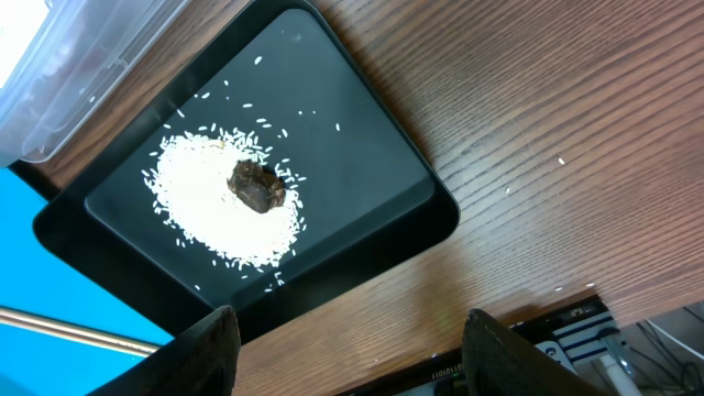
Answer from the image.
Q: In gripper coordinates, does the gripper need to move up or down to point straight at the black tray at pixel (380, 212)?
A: down
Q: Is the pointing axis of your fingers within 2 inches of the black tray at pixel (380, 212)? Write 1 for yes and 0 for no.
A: 0
